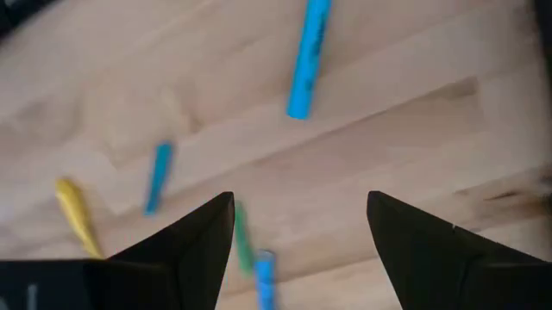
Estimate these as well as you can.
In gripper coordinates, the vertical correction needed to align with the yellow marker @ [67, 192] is 3.3 inches down.
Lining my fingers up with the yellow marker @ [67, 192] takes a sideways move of 9.5 inches to the left.
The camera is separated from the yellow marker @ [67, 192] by 11.9 inches.
